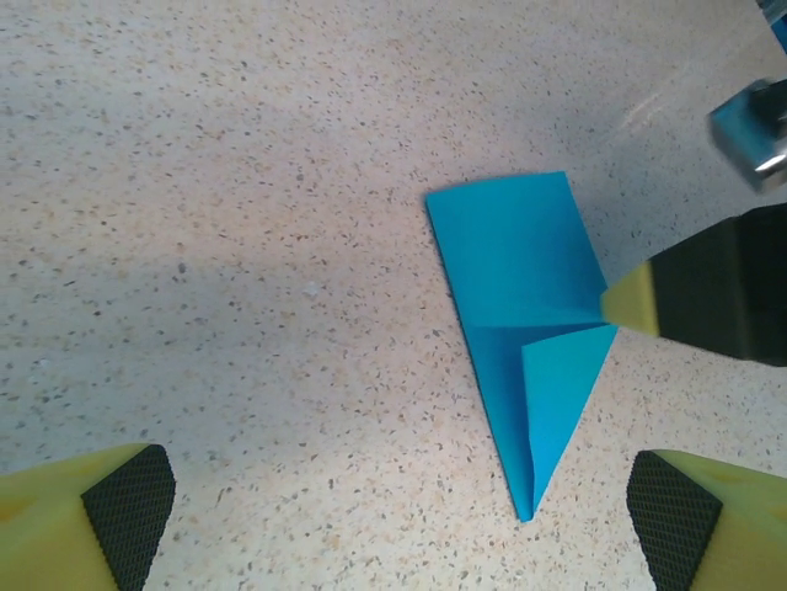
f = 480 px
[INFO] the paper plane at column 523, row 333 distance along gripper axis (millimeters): 172
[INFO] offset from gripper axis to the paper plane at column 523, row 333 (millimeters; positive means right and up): (71, -73)
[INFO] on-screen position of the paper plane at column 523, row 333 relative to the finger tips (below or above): above
